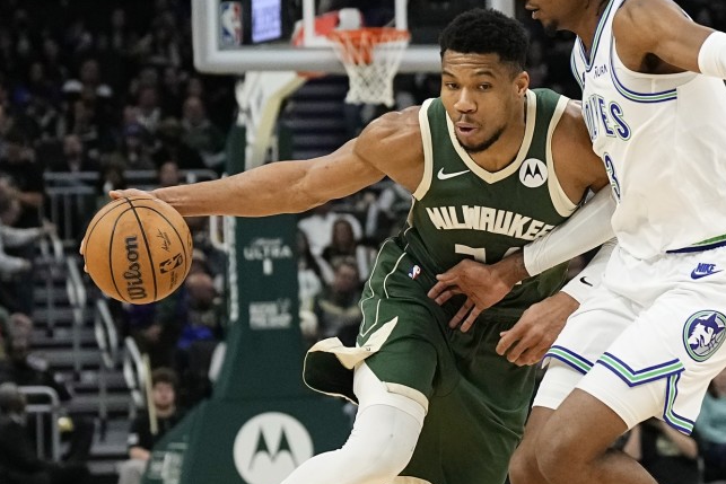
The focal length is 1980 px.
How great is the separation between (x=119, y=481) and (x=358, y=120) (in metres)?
5.42

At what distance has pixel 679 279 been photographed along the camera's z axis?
4844 millimetres

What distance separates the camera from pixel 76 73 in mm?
19800

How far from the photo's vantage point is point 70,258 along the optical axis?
16891mm

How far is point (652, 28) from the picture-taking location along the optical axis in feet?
15.4

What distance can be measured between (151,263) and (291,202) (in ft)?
1.33

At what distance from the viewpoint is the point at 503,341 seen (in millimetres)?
5150

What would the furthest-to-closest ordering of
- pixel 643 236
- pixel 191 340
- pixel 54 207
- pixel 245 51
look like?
pixel 54 207
pixel 191 340
pixel 245 51
pixel 643 236

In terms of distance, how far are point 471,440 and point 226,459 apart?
23.8ft

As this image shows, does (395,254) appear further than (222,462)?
No

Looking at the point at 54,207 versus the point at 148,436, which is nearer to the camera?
the point at 148,436

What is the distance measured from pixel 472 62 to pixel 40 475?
353 inches

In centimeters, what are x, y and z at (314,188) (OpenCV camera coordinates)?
(-13, -14, 526)

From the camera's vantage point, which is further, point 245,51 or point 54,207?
point 54,207

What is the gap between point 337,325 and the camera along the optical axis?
47.7ft

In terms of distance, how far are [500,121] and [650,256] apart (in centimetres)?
53

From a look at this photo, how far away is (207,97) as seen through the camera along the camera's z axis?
1905 cm

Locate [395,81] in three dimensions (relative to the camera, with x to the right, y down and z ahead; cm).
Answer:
(31, -152, 1880)

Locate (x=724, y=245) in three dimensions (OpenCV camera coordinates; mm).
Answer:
(894, 8, 4872)

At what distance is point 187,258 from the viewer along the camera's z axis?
5384 millimetres

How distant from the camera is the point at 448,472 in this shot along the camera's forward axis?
5.17 metres

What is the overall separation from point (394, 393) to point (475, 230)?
1.71 feet

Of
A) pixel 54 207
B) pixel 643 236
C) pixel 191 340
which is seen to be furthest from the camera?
pixel 54 207
